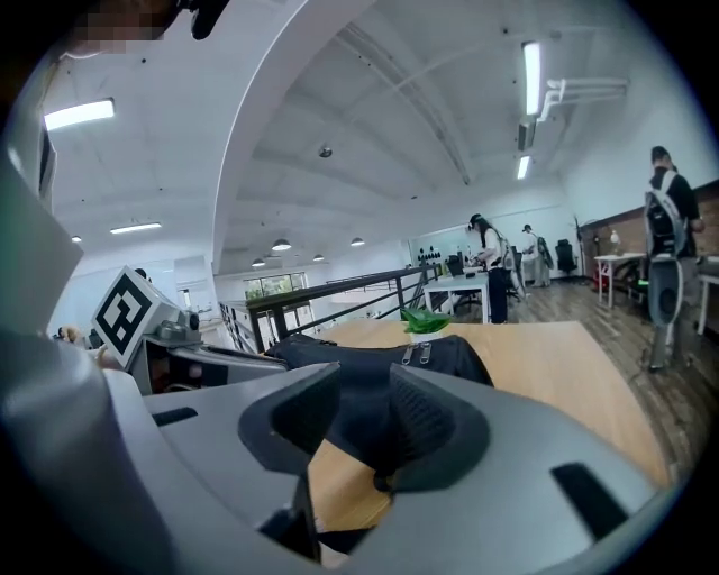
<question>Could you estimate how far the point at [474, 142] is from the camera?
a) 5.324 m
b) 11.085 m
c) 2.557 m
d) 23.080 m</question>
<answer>c</answer>
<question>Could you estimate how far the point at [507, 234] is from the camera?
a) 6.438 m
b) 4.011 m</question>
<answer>b</answer>
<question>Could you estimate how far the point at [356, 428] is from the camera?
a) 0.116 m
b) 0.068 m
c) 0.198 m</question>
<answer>c</answer>
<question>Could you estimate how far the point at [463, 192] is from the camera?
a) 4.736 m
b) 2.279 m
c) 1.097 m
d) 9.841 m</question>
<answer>a</answer>
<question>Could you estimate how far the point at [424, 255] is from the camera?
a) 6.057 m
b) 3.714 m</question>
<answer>a</answer>
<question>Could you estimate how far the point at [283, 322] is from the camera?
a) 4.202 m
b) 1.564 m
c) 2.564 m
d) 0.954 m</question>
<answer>d</answer>
